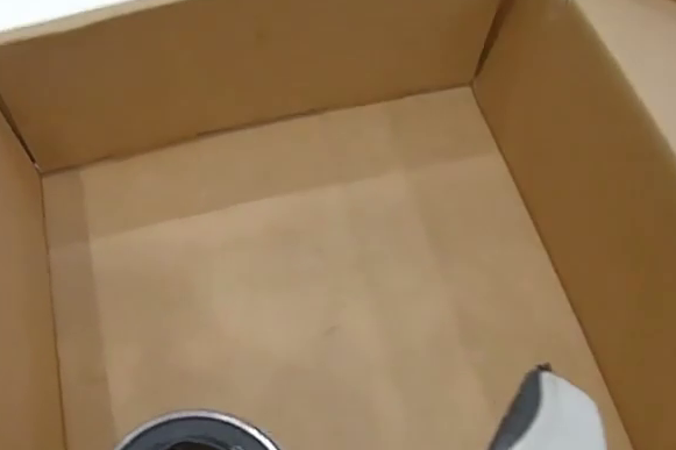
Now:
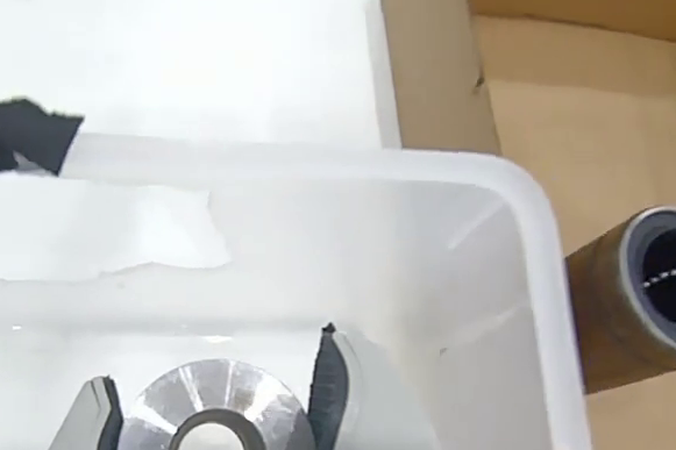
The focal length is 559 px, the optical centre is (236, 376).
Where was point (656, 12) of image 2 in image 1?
[346, 79]
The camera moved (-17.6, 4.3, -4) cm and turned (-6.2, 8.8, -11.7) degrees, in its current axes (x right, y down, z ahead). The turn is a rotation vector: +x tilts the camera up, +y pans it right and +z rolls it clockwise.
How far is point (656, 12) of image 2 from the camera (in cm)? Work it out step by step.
Same point in image 1: (346, 79)
Lens distortion: too large to triangulate
Depth ≈ 26.6 cm
